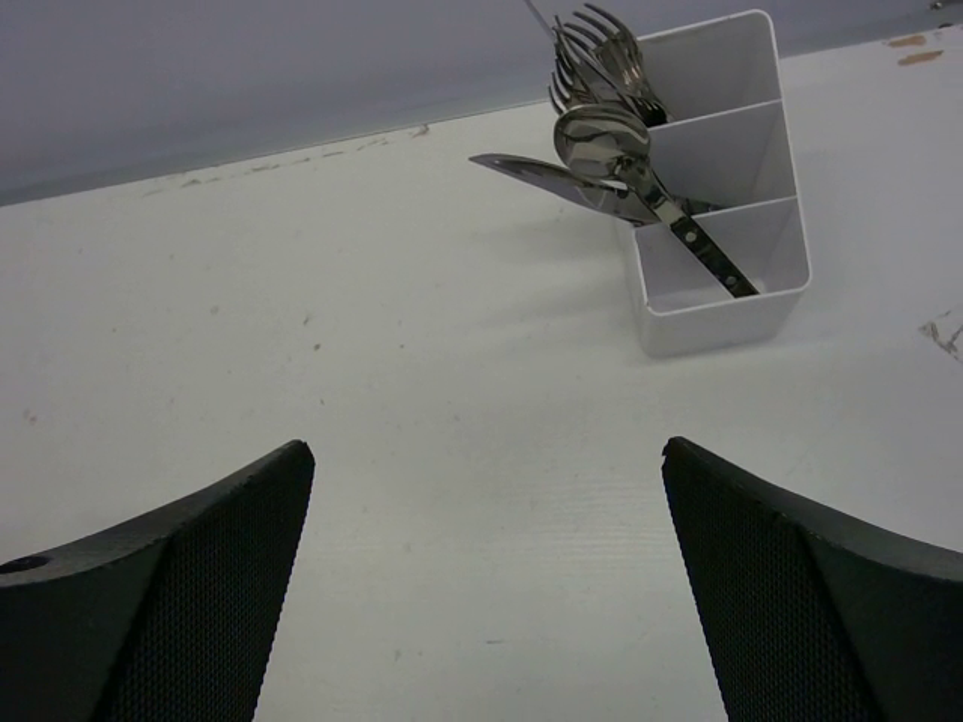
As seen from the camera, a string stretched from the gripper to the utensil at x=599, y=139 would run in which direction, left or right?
right
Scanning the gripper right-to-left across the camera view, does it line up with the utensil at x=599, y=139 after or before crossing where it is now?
before
